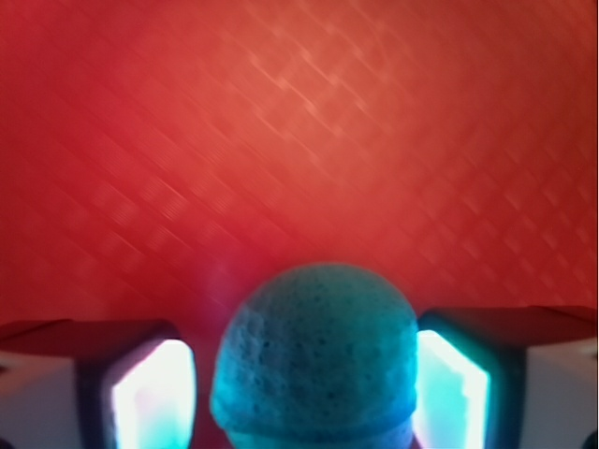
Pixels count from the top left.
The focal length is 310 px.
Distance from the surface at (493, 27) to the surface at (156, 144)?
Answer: Around 0.098 metres, point to point.
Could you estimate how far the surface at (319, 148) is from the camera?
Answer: Depth: 0.081 metres.
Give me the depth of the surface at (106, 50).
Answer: 0.074 metres.
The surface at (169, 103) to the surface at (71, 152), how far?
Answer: The distance is about 0.029 metres.
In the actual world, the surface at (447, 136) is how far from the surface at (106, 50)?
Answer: About 0.093 metres apart.
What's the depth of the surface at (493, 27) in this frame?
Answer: Depth: 0.079 metres.
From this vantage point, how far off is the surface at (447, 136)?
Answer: It's 0.083 metres away.
